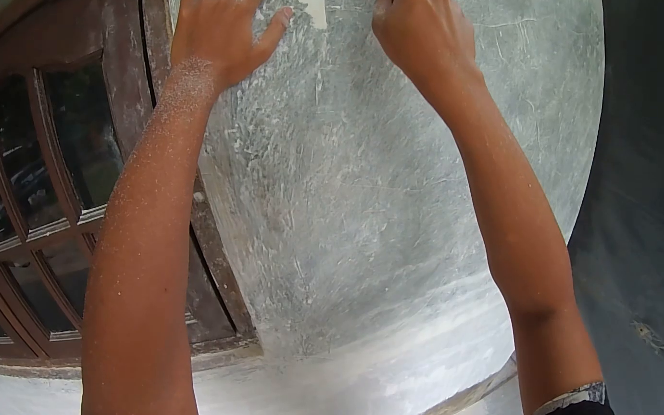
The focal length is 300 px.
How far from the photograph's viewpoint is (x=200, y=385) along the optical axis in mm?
475

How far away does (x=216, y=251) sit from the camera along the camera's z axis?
397 mm

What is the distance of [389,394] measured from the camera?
0.740 metres

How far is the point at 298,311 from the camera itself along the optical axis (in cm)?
45.6

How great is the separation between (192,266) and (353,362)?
1.308 ft

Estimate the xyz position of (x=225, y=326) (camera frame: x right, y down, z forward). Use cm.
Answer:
(-18.8, 20.7, 46.4)

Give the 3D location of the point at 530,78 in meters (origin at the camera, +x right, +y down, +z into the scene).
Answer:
(0.344, -0.226, 0.393)

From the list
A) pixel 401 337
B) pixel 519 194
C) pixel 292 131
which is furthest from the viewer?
pixel 401 337

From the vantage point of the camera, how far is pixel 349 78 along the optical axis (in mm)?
317

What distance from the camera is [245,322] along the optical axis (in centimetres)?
47.8

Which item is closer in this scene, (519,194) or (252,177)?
(519,194)

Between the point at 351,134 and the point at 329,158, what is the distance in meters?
0.040

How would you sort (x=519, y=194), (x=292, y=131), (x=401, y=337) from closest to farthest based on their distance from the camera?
(x=519, y=194), (x=292, y=131), (x=401, y=337)

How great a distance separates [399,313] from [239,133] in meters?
0.442

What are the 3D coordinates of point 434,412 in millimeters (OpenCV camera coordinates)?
(467, 928, 1045)

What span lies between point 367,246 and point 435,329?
0.345 meters

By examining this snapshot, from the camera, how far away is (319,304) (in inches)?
18.16

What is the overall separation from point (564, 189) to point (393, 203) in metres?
0.512

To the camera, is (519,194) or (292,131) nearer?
(519,194)

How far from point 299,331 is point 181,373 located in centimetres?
36.4

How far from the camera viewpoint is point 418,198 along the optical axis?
428 mm

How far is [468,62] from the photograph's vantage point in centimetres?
19.1
